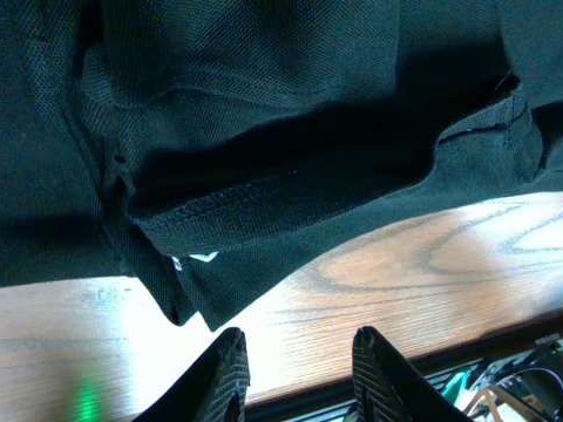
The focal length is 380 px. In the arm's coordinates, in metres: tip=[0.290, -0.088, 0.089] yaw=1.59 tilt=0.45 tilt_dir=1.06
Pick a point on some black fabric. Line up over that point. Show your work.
Black fabric: at (155, 130)
Where the gripper would land: (235, 205)
Offset right in the image ≈ -0.021 m
Offset up in the image ≈ 0.022 m
Image right, in the arm's axes = (cos(yaw), sin(yaw)) = (cos(1.59), sin(1.59)) = (-0.019, 1.000)
Image up, in the arm's axes = (-sin(yaw), cos(yaw)) = (-1.000, -0.019)
Move = offset right × image right + offset up × image up = -0.021 × (-0.019, 1.000) + 0.022 × (-1.000, -0.019) = (-0.022, -0.021) m
Target = tip + move = (0.290, -0.088) + (-0.022, -0.021) = (0.268, -0.109) m
Distance to move = √((-0.022)² + (-0.021)²) = 0.030 m
Lined up before moving (within 0.02 m)? 0.030 ≥ 0.02, so no
